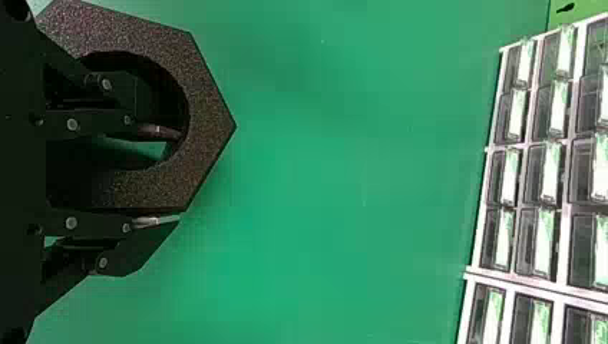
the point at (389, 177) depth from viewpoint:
30.5 centimetres.
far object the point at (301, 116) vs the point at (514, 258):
The point at (514, 258).
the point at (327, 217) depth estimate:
25.9 centimetres.
